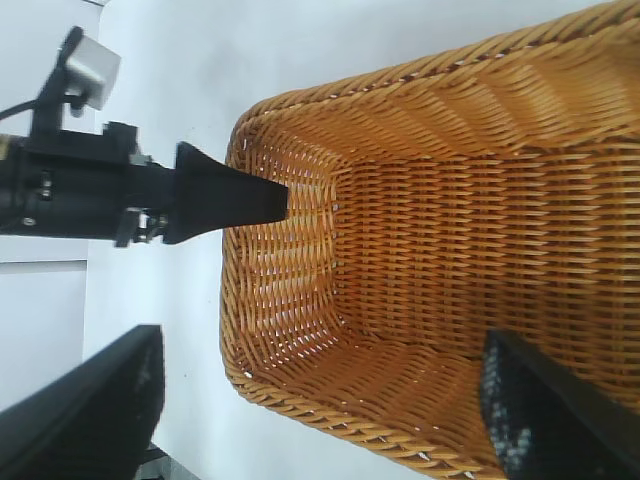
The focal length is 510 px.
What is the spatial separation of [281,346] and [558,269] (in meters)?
0.176

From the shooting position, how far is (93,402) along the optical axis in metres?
0.087

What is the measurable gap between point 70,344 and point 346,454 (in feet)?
1.772

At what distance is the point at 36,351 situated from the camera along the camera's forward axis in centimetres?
72.1

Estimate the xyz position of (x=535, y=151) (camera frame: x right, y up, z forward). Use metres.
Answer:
(0.116, 0.042, 0.282)

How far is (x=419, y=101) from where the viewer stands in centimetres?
25.4

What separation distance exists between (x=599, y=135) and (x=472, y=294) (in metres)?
0.108

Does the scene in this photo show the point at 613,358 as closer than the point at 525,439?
No

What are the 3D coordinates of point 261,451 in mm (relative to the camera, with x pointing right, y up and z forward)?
(-51, -186, 429)

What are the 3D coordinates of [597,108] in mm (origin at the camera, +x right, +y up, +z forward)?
(126, 55, 237)

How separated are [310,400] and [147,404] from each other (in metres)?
0.176

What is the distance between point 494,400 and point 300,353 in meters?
0.234

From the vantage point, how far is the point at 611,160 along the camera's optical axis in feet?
0.838

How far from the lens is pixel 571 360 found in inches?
10.35

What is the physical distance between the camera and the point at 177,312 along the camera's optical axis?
537 millimetres

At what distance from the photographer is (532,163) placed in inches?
11.13

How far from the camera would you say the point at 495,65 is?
0.717 ft

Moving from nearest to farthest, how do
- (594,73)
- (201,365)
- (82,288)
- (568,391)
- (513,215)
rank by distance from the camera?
(568,391) → (594,73) → (513,215) → (201,365) → (82,288)

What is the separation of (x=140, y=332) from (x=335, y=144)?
24.9cm

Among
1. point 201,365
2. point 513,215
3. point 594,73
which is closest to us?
point 594,73

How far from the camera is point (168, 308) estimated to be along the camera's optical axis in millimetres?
550

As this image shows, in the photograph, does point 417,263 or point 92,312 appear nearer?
point 417,263

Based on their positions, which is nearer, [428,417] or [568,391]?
[568,391]
